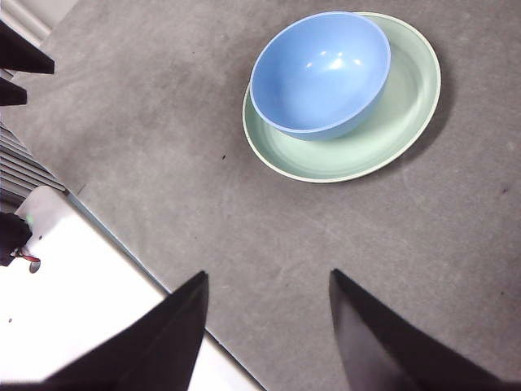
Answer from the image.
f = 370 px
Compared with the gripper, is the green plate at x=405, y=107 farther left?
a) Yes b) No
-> b)
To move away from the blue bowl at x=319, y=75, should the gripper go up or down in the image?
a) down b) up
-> a)
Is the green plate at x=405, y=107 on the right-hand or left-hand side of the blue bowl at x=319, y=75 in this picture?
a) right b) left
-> a)
